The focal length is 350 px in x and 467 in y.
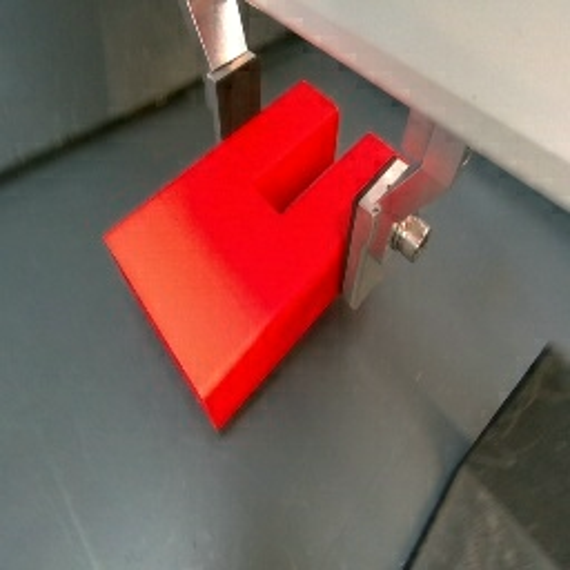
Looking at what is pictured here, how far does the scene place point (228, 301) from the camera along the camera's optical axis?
0.11 meters

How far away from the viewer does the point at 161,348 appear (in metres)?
0.14

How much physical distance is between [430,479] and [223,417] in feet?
0.24

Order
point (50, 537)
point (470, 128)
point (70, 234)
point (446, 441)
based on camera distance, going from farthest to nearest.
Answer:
point (70, 234), point (446, 441), point (50, 537), point (470, 128)

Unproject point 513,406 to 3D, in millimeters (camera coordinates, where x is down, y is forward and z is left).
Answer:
(29, 110, -75)

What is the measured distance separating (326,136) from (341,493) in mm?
111

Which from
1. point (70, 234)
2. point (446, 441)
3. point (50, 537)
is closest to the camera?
point (50, 537)

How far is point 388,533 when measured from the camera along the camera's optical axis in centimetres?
11.2

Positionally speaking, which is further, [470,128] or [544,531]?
[544,531]

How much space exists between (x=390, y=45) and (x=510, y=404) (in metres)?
0.09

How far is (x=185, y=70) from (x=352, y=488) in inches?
7.66

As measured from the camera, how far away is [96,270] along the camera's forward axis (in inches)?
5.95

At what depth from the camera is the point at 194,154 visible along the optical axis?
19.3cm

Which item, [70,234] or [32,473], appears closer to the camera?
[32,473]

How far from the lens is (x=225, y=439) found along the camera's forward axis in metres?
0.12

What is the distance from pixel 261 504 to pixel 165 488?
1.24 inches

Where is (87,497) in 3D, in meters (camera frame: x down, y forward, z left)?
(0.051, 0.110, 0.061)

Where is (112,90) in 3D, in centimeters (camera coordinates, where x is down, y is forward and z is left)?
(-8.0, 18.9, 9.1)

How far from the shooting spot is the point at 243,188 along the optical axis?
134 mm

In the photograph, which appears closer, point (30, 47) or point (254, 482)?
point (254, 482)

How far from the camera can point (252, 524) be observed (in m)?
0.11

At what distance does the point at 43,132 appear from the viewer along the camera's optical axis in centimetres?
17.2

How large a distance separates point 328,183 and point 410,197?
39 mm
